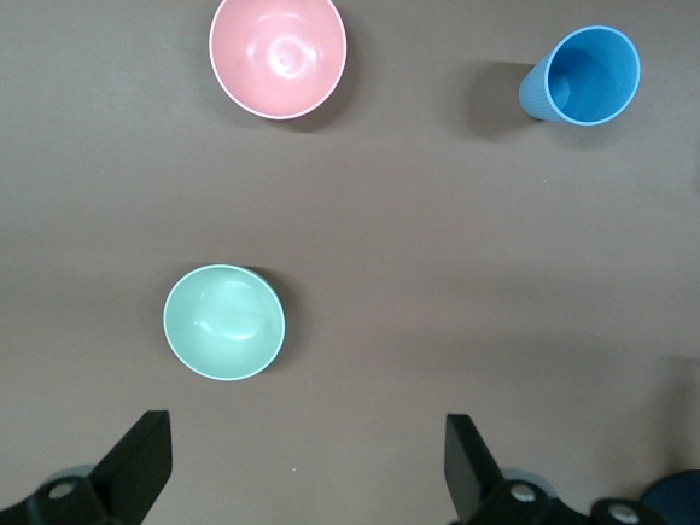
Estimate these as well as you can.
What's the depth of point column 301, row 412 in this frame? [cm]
approx. 59.3 centimeters

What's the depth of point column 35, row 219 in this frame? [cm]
approx. 54.4 centimeters

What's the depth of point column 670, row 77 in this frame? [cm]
approx. 50.2 centimeters

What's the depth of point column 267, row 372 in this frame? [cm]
approx. 58.2 centimeters

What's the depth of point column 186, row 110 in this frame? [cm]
approx. 51.6 centimeters

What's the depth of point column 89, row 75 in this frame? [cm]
approx. 50.8 centimeters

